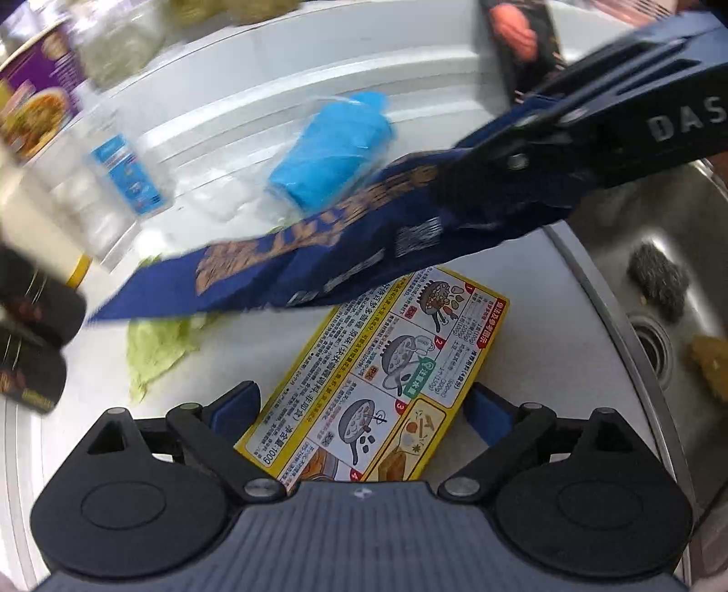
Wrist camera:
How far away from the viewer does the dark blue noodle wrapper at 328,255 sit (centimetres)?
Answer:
About 9.9 cm.
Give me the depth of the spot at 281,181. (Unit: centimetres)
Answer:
About 17.8 cm.
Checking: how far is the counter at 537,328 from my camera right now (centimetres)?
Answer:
About 15.3 cm.
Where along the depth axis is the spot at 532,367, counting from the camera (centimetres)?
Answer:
About 14.3 cm.
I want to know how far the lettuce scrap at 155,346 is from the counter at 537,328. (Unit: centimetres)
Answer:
About 21.1 cm.
